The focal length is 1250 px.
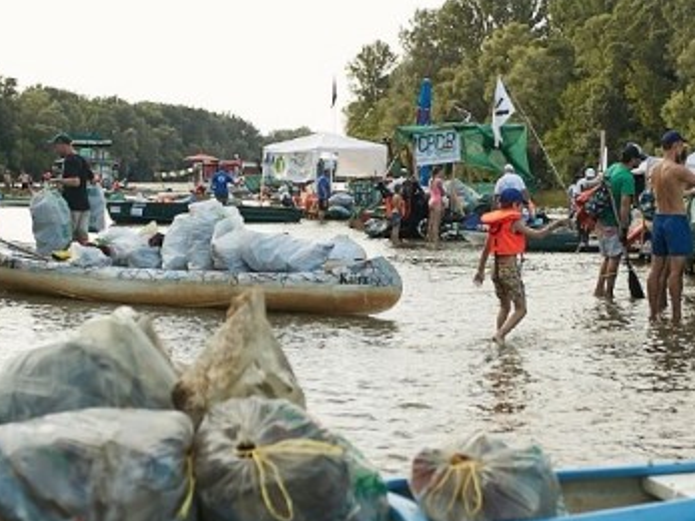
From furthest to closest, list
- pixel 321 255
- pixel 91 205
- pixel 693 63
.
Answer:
pixel 693 63 > pixel 91 205 > pixel 321 255

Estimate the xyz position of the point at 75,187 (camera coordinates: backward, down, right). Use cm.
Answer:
(-1657, -96, -356)

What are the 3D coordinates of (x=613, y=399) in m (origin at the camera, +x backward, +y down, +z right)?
(-8.78, 0.98, 1.87)

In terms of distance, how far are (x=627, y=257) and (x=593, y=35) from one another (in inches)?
2306

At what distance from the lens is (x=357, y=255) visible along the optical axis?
1387 centimetres

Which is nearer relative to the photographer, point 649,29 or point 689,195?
point 689,195

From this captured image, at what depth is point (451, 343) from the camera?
11.7 metres

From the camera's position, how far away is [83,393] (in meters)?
4.31

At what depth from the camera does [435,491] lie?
4340 millimetres

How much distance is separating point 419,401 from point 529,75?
68302 millimetres

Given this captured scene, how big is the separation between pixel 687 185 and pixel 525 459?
820 cm

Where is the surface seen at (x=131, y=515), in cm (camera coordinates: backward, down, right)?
(-375, 75, -63)

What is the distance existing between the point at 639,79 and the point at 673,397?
60.0 meters

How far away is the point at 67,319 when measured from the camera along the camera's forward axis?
44.2 feet

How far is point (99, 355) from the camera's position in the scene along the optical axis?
440cm

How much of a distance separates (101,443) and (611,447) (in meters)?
4.20

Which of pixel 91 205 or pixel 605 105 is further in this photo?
pixel 605 105

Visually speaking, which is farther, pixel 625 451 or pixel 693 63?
pixel 693 63

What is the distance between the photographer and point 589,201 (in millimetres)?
17131

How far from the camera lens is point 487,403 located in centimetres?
868

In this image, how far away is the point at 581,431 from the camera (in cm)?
773

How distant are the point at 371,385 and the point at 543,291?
26.6 ft

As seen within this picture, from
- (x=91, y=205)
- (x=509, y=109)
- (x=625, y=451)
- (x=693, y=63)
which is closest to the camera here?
(x=625, y=451)
